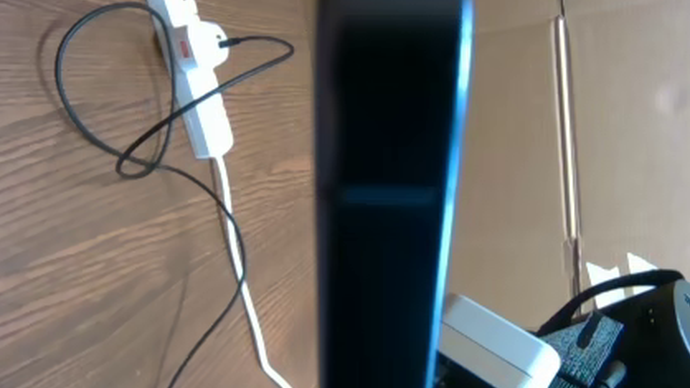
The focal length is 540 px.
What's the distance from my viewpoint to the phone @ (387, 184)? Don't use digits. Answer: Four centimetres.
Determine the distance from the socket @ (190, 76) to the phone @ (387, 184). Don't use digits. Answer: Sixty-two centimetres.
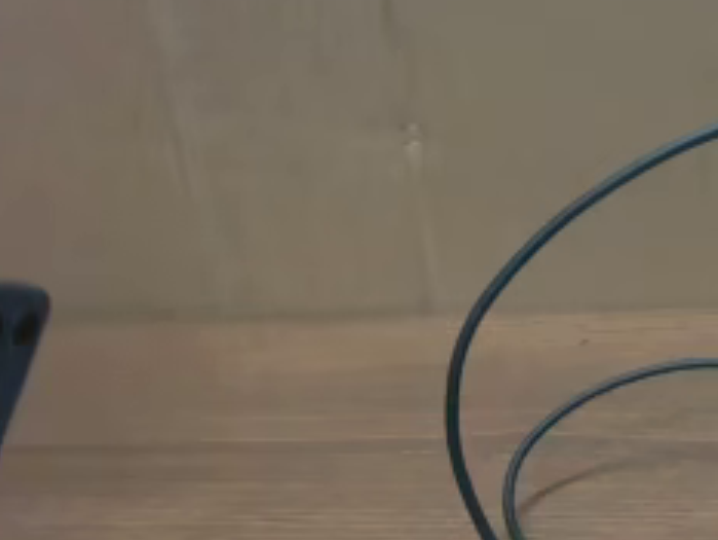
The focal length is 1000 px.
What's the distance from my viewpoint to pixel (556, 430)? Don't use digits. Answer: Forty-nine centimetres.
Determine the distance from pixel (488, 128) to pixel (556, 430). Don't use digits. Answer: Twenty centimetres.
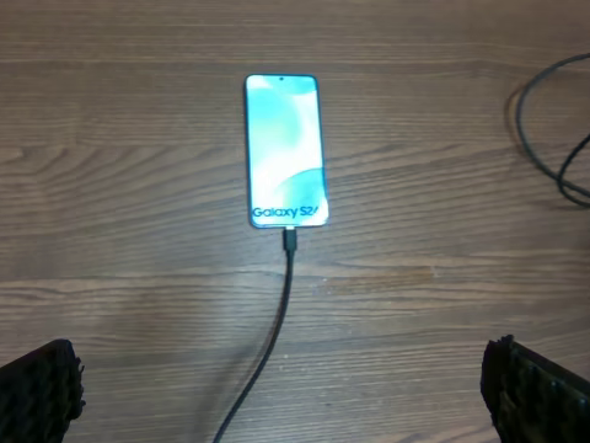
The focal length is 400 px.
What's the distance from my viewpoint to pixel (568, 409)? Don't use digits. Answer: Seven centimetres.
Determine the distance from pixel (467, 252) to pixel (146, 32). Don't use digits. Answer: Forty centimetres.
